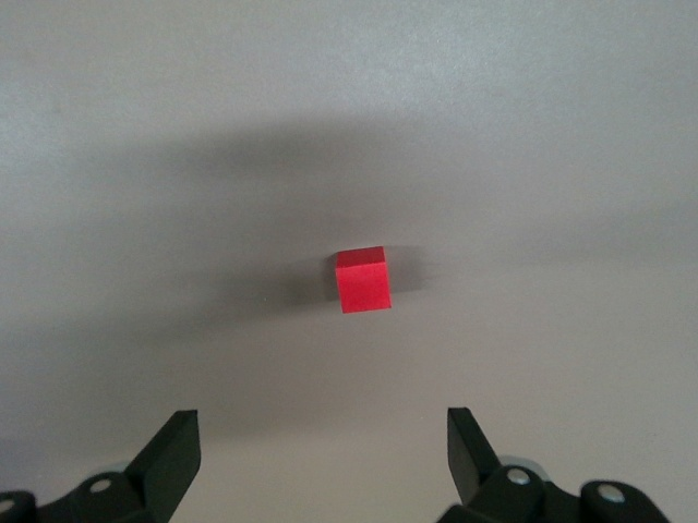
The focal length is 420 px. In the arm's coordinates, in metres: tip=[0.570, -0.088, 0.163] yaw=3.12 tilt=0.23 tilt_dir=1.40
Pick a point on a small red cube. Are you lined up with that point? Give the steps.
Small red cube: pixel (362, 267)
Spot straight below the gripper: (340, 283)
Gap right in the picture ≈ 0.015 m
Gap up in the picture ≈ 0.011 m
Picture right, in the arm's axes = (cos(yaw), sin(yaw)) = (cos(3.12), sin(3.12)) = (-1.000, 0.022)
Picture up, in the arm's axes = (-sin(yaw), cos(yaw)) = (-0.022, -1.000)
Move = gap right × picture right + gap up × picture up = 0.015 × (-1.000, 0.022) + 0.011 × (-0.022, -1.000) = (-0.015, -0.011) m
Goal = tip + move = (0.570, -0.088) + (-0.015, -0.011) = (0.555, -0.099) m
Length of the move = √((-0.015)² + (-0.011)²) = 0.019 m
Lined up (within 0.02 m)? 0.019 < 0.02, so yes
